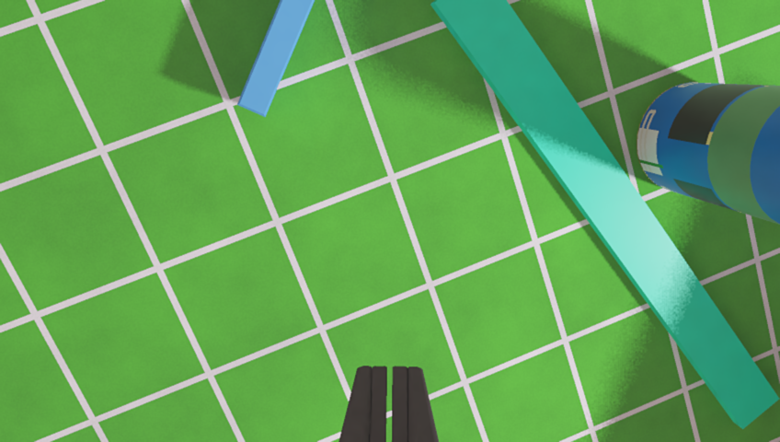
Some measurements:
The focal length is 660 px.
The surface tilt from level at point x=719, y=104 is 90 degrees.
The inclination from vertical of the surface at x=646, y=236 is 90 degrees.
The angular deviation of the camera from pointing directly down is 17 degrees.
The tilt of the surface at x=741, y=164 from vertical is 0 degrees.
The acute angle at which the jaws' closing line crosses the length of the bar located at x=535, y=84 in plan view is 50 degrees.
